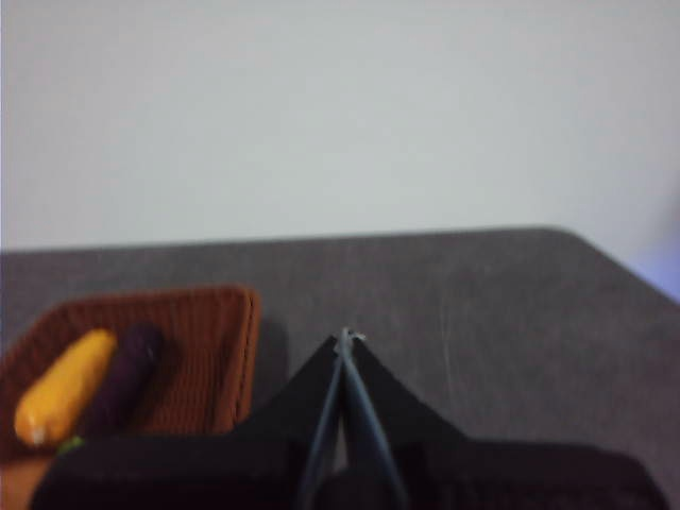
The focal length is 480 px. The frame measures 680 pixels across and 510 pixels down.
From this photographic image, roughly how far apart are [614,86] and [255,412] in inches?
30.40

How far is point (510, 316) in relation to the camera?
1.770 ft

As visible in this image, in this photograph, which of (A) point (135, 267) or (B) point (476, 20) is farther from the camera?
(A) point (135, 267)

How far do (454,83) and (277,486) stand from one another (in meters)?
0.699

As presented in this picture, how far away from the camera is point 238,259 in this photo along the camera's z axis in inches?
27.81

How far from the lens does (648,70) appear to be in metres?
0.684

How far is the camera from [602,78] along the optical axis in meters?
0.685

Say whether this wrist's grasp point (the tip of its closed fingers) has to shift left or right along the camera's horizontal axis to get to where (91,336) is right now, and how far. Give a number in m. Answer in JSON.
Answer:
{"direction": "left", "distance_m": 0.227}

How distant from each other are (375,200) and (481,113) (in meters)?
0.202

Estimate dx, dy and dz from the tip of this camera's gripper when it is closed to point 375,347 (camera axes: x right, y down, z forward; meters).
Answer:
(0.028, 0.071, 0.354)

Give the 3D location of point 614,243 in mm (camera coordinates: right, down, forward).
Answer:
(449, -16, 812)

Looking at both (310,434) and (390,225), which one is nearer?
(310,434)

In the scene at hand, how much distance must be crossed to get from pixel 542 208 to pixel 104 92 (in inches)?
26.67

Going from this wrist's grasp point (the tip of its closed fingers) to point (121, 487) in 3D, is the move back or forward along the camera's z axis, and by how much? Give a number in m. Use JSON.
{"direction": "back", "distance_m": 0.080}

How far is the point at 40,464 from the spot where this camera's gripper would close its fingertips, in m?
0.327

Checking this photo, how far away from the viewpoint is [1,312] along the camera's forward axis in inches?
22.62

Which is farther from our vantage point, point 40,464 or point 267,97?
point 267,97

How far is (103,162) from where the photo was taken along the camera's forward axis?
0.710m

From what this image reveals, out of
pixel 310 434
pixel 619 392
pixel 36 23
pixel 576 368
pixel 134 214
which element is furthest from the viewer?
pixel 134 214

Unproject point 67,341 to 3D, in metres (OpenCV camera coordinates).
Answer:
(-0.255, 0.080, 0.436)

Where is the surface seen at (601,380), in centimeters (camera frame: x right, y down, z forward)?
(22.8, 11.5, 43.3)

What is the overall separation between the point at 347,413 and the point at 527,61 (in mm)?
678

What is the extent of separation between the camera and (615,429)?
0.378 m

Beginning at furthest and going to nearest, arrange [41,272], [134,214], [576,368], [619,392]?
[134,214]
[41,272]
[576,368]
[619,392]

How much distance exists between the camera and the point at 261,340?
50.4 cm

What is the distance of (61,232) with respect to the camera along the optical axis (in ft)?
2.484

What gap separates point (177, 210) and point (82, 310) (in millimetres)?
321
